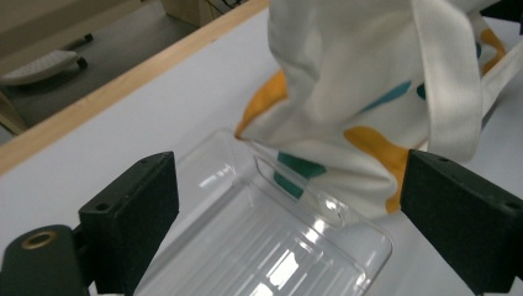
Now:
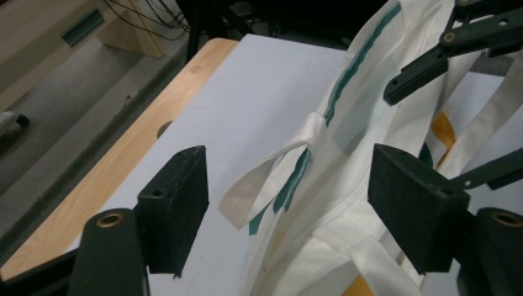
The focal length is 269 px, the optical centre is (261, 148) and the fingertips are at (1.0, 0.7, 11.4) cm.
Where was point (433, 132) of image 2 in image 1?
[481, 40]
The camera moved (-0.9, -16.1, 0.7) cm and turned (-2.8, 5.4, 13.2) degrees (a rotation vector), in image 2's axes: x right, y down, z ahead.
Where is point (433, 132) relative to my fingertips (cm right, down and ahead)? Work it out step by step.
Match in image 1: (481, 40)
Lens distortion: small
Corrected for the turn = (481, 40) rotated by (2.8, -5.4, -13.2) degrees = (417, -11)
Disparity in y = -11 − 132 = -143 px
Pixels from centre = -11 − 148 = -159 px
Depth = (focal length × move down − pixels from centre × move ahead) / disparity = (269 × (-16.1) − (-159) × 0.7) / (-143) = (-4330.9 − (-111.3)) / (-143) = -4219.6 / (-143) = 29.5 cm
Right of the camera = (x − centre x) × depth / focal length = (433 − 261) × 29.5 / 269 = 18.9 cm
Down from the camera = (y − centre y) × depth / focal length = (132 − 148) × 29.5 / 269 = -1.8 cm
From the fingertips = (right, down, depth) − fingertips = (18.9, -1.8, 29.5) − (1.0, 0.7, 11.4) = (17.9, -2.5, 18.1) cm
If I closed now, would that point be between the fingertips? no
